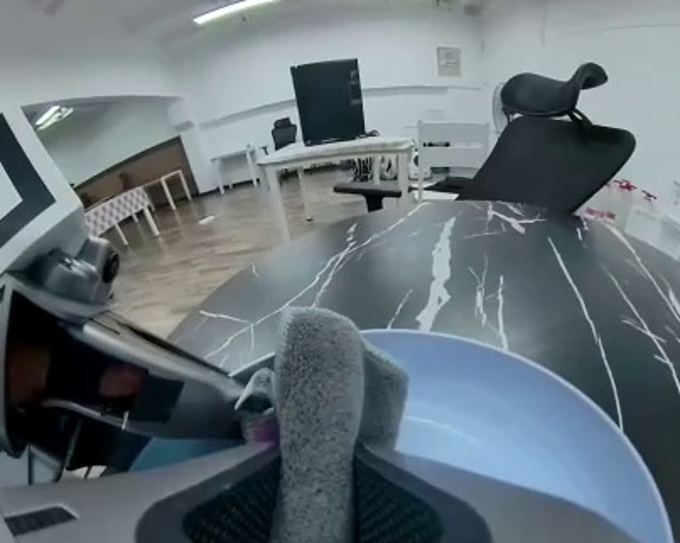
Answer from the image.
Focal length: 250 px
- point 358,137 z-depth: 156.6cm
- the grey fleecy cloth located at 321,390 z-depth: 9.3cm
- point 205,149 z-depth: 461.0cm
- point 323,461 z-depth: 7.8cm
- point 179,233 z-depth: 308.2cm
